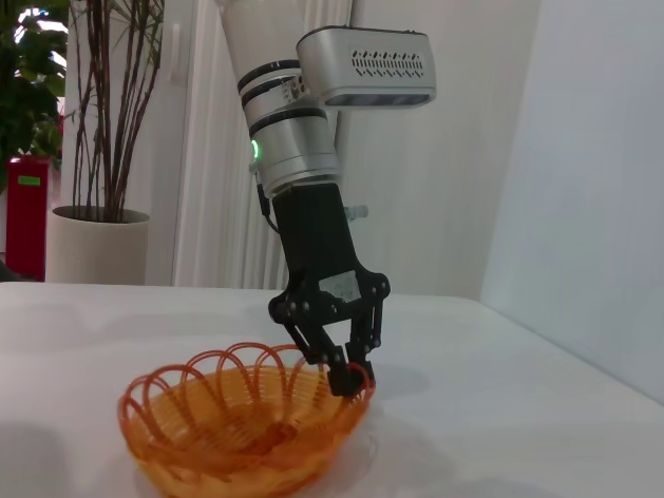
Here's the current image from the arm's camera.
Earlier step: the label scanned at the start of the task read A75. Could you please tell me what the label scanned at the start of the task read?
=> A75
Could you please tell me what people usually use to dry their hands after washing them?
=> A towel
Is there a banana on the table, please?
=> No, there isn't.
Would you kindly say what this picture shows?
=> It shows a robot arm with its gripper at the edge of an orange woven basket on a white table.
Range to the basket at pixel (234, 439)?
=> 43 cm
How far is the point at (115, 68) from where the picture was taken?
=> 204 cm
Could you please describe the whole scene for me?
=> A robot arm with a black gripper reaches down to the rim of an orange woven basket on a white table. Behind the table are a tall plant in a pale pot, some green leaves and a red object on the left. Pale walls and white vertical panels or curtains fill the rest of the background.
